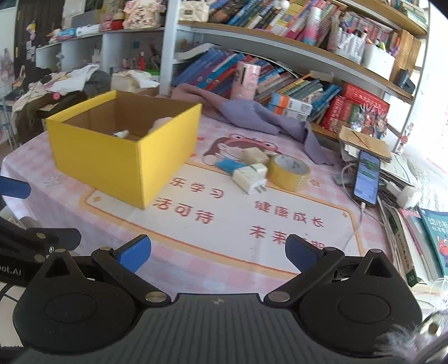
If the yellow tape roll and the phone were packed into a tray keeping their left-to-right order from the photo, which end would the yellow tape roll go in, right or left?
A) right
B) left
B
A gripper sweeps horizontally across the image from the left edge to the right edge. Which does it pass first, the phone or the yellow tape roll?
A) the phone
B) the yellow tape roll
B
